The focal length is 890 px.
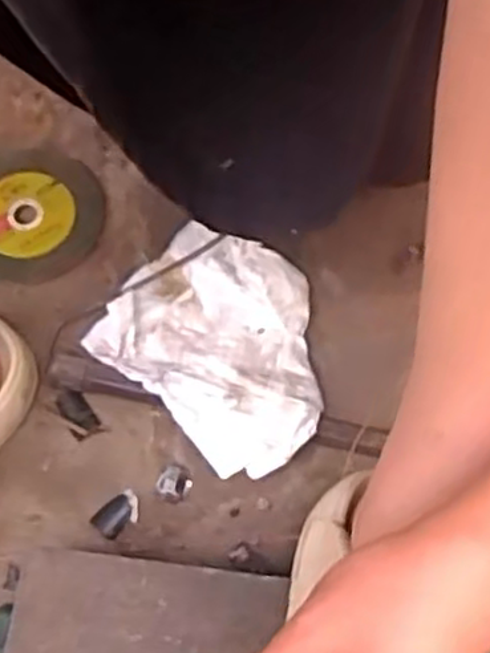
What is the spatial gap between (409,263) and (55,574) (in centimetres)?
31.0

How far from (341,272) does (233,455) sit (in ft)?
0.495

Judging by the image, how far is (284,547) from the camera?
53.8 cm

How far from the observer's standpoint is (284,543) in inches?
21.22

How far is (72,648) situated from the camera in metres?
0.454

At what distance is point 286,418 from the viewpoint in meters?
0.539

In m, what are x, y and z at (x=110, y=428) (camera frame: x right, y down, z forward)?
(-0.085, 0.065, 0.566)

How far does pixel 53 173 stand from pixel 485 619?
1.493 ft

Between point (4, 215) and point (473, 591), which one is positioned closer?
point (473, 591)

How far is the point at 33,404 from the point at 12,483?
5.1 cm

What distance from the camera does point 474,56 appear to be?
0.261 metres

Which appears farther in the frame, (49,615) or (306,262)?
(306,262)

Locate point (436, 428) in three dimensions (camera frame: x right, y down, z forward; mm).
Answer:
(74, 40, 347)

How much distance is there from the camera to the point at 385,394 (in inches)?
22.92

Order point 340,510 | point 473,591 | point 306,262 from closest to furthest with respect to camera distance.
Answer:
point 473,591 → point 340,510 → point 306,262

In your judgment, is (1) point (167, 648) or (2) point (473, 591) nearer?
(2) point (473, 591)

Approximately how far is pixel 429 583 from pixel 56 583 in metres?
0.248

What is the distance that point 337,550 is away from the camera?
437 mm

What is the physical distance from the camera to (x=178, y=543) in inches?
21.22

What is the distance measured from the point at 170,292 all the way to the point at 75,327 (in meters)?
0.066

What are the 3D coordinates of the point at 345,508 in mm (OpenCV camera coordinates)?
(53, 96, 469)

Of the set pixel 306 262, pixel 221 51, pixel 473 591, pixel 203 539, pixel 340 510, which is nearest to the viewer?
pixel 473 591

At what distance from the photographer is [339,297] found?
0.597m
